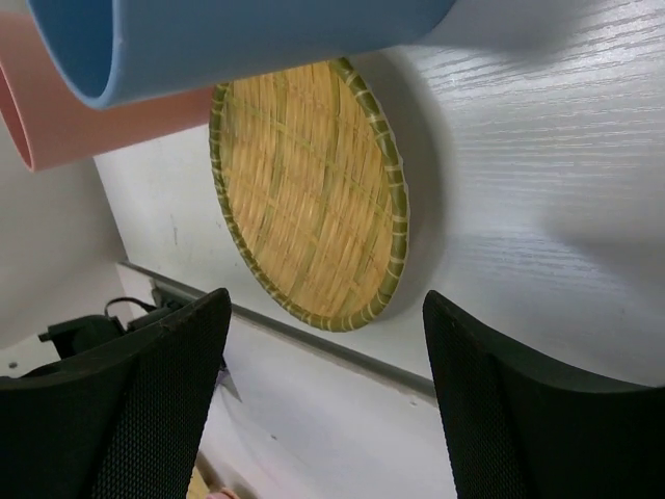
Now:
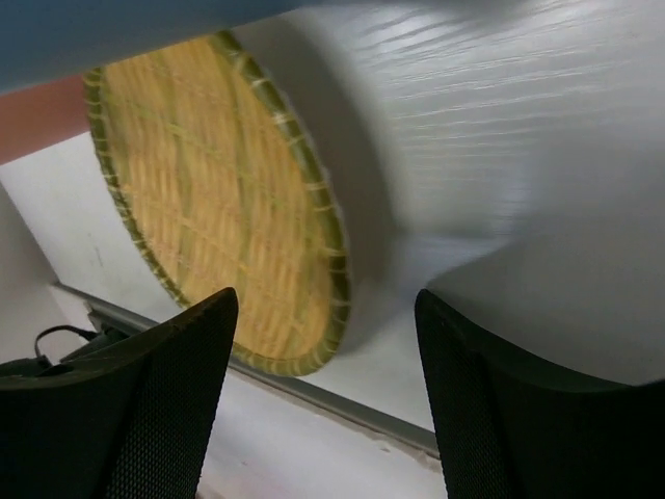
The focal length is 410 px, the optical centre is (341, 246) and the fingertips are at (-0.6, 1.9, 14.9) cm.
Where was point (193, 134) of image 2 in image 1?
[294, 131]
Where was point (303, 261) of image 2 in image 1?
[369, 232]
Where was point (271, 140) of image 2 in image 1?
[361, 136]
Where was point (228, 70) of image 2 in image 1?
[338, 83]
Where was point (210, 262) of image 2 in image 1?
[285, 236]
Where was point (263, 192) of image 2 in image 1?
[344, 177]
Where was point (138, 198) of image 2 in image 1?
[235, 180]
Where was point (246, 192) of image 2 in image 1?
[330, 178]
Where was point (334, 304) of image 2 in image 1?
[391, 262]
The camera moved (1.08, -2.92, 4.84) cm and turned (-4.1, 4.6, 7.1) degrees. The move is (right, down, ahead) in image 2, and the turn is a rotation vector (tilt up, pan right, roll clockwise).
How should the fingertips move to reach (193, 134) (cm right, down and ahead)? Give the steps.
Match in image 1: (294, 131)
Lens distortion: small
Without the rotation = (294, 131) rotated by (4.1, -4.6, -7.1) degrees = (243, 106)
Shift in x = 243 - 193 = 50 px
Pixels from centre = 243 - 341 = -98 px
Depth = (focal length × move right - pixels from centre × move ahead) / shift = (410 × 1.08 - (-98) × 4.84) / 50 = (442.8 - (-474.32)) / 50 = 917.12 / 50 = 18.3 cm
Right of the camera = (x - centre x) × depth / focal length = (193 - 341) × 18.3 / 410 = -6.6 cm
Down from the camera = (y - centre y) × depth / focal length = (134 - 246) × 18.3 / 410 = -5.0 cm
Offset = (right, down, depth) - fingertips = (-6.6, -5.0, 18.3) - (-0.6, 1.9, 14.9) = (-6.0, -6.9, 3.4) cm
Is that point where the fingertips would close? no
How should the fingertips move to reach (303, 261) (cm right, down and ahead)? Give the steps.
Match in image 1: (369, 232)
Lens distortion: small
Without the rotation = (369, 232) rotated by (4.1, -4.6, -7.1) degrees = (332, 201)
Shift in y = 201 - 261 = -60 px
Pixels from centre = 201 - 246 = -45 px
Depth = (focal length × move down - pixels from centre × move ahead) / shift = (410 × (-2.92) - (-45) × 4.84) / (-60) = (-1197.2 - (-217.8)) / (-60) = -979.4 / (-60) = 16.3 cm
Right of the camera = (x - centre x) × depth / focal length = (303 - 341) × 16.3 / 410 = -1.5 cm
Down from the camera = (y - centre y) × depth / focal length = (261 - 246) × 16.3 / 410 = 0.6 cm
Offset = (right, down, depth) - fingertips = (-1.5, 0.6, 16.3) - (-0.6, 1.9, 14.9) = (-0.9, -1.3, 1.4) cm
Is that point where the fingertips would close? no
